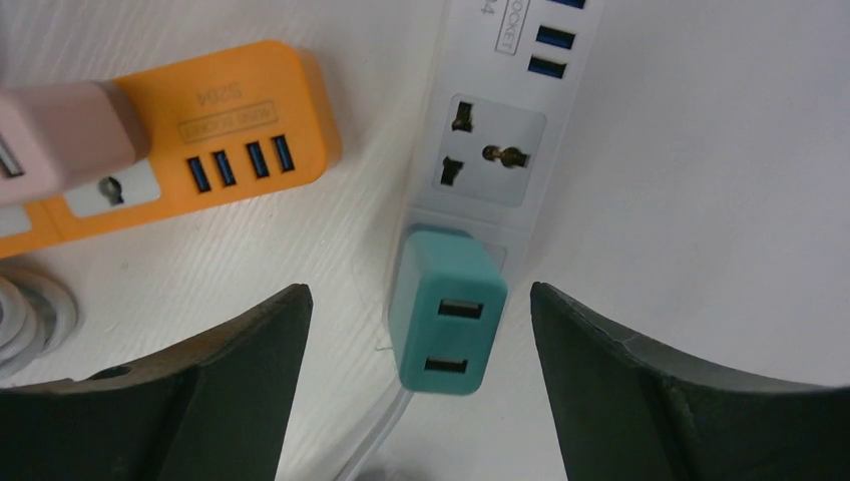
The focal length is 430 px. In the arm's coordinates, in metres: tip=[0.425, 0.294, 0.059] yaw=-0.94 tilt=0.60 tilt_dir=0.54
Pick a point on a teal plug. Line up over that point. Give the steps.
Teal plug: at (446, 311)
Spot straight below the gripper: (418, 290)
Gap right in the image ≈ 0.007 m
Gap up in the image ≈ 0.006 m (as if seen from straight overhead; perspective puts the point's pixel below the landing spot)
Image right, in the arm's axes = (cos(yaw), sin(yaw)) = (cos(-0.94), sin(-0.94)) = (0.590, -0.808)
Image up, in the arm's axes = (-sin(yaw), cos(yaw)) = (0.808, 0.590)
Move = gap right × image right + gap up × image up = 0.007 × (0.590, -0.808) + 0.006 × (0.808, 0.590) = (0.009, -0.002) m
Target = tip + move = (0.425, 0.294) + (0.009, -0.002) = (0.434, 0.292) m
Length of the move = √(0.009² + (-0.002)²) = 0.009 m
Lined up before the move (within 0.02 m)? 0.009 < 0.02, so yes
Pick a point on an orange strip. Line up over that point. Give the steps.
Orange strip: at (200, 150)
Spot straight below the gripper: (418, 290)
Gap right in the image ≈ -0.073 m
Gap up in the image ≈ 0.047 m
Image right, in the arm's axes = (cos(yaw), sin(yaw)) = (cos(-0.94), sin(-0.94)) = (0.590, -0.808)
Image up, in the arm's axes = (-sin(yaw), cos(yaw)) = (0.808, 0.590)
Move = gap right × image right + gap up × image up = -0.073 × (0.590, -0.808) + 0.047 × (0.808, 0.590) = (-0.005, 0.087) m
Target = tip + move = (0.425, 0.294) + (-0.005, 0.087) = (0.420, 0.381) m
Length of the move = √((-0.005)² + 0.087²) = 0.087 m
Lined up before the move (within 0.02 m)? 0.087 ≥ 0.02, so no
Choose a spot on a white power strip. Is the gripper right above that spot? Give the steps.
White power strip: at (501, 120)
Spot straight below the gripper: (418, 290)
Gap right in the image ≈ 0.030 m
Gap up in the image ≈ 0.056 m
Image right, in the arm's axes = (cos(yaw), sin(yaw)) = (cos(-0.94), sin(-0.94)) = (0.590, -0.808)
Image up, in the arm's axes = (-sin(yaw), cos(yaw)) = (0.808, 0.590)
Move = gap right × image right + gap up × image up = 0.030 × (0.590, -0.808) + 0.056 × (0.808, 0.590) = (0.063, 0.009) m
Target = tip + move = (0.425, 0.294) + (0.063, 0.009) = (0.488, 0.303) m
Length of the move = √(0.063² + 0.009²) = 0.064 m
Lined up (within 0.02 m)? 0.064 ≥ 0.02, so no
